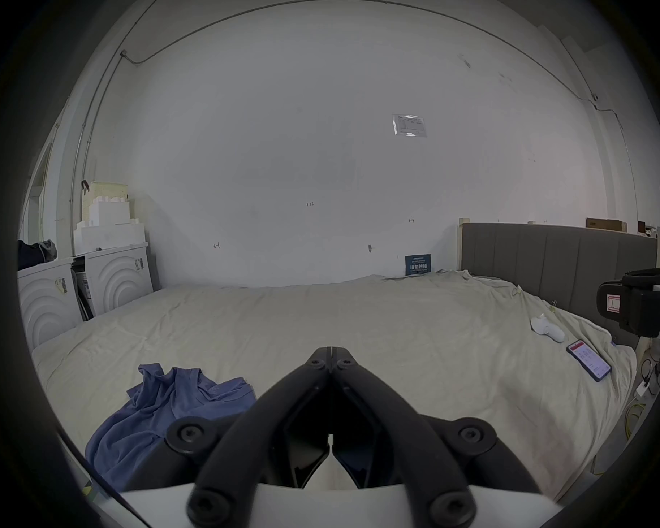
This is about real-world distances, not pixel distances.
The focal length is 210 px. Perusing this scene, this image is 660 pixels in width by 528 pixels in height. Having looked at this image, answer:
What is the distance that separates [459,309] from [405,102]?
1.300 metres

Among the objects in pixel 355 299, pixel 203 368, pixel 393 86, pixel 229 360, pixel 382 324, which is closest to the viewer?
pixel 203 368

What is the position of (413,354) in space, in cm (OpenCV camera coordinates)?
(20.1, 21.9, 43.6)

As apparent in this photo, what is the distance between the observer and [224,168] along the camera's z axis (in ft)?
3.662

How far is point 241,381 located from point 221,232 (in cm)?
107.1

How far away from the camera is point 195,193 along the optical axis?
1.144 m

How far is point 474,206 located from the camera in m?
1.130

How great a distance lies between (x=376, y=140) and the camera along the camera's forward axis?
3.549 ft

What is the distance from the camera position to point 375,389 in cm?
7.0

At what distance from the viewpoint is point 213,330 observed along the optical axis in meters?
0.591

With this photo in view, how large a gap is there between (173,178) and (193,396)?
1.481 metres

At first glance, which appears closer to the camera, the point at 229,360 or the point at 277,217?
the point at 229,360

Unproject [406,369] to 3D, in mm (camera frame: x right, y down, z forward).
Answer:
(167, 231, 391)

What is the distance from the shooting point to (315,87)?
1.009 meters

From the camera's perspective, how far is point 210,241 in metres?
1.199

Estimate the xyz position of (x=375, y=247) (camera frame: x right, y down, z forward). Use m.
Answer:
(0.273, -0.097, 1.194)

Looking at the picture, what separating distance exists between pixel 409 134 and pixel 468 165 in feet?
1.535

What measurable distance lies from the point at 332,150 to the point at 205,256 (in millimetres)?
1061

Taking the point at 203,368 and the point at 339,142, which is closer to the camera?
the point at 203,368

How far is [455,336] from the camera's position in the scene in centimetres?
46.8

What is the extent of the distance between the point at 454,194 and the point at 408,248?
495 mm

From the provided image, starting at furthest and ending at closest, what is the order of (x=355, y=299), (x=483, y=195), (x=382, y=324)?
1. (x=483, y=195)
2. (x=355, y=299)
3. (x=382, y=324)

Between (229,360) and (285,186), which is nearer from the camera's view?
(229,360)
